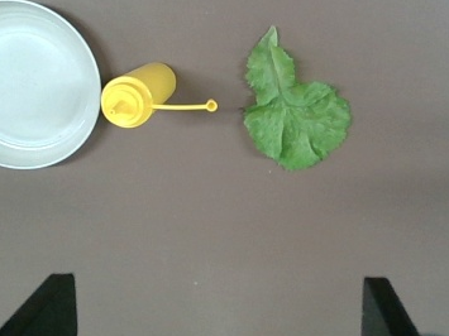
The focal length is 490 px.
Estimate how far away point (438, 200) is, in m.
0.610
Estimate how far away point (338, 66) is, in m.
0.576
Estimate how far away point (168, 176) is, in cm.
60.6
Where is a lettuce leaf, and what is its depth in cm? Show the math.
Pixel: (290, 110)
Opposite edges: (246, 67), (330, 153)
Apparent size = √((330 − 246)² + (153 − 67)²) = 120 px
Real size ≈ 14.5 cm
Distance = focal length × real size ÷ apparent size = 490 × 14.5 ÷ 120 = 59.2 cm
